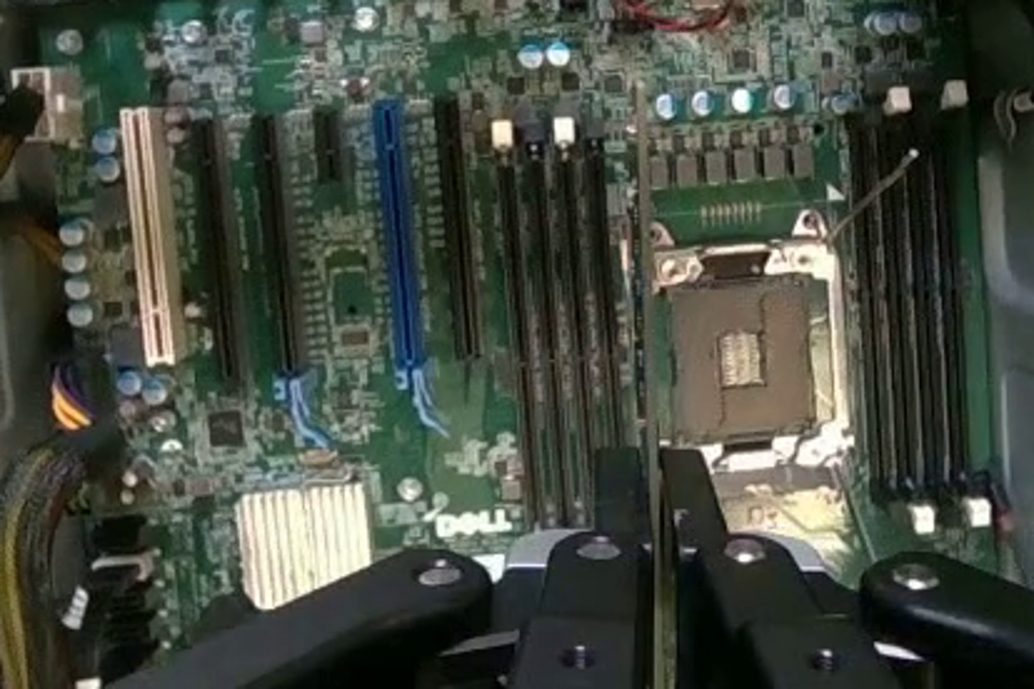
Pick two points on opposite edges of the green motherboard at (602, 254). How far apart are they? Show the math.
Real size ≈ 31.7 cm
Endpoints: (70, 307), (975, 218)
Size in the image = √((975 − 70)² + (307 − 218)²) = 909 px
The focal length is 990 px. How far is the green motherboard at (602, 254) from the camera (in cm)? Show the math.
Distance = focal length × real size / size in the image = 990 × 31.7 / 909 = 34.5 cm
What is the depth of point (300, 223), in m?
0.342
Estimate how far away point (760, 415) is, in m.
0.352
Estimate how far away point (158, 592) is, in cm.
34.4
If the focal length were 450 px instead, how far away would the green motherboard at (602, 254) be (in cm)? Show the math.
Distance = focal length × real size / size in the image = 450 × 31.7 / 909 = 15.7 cm
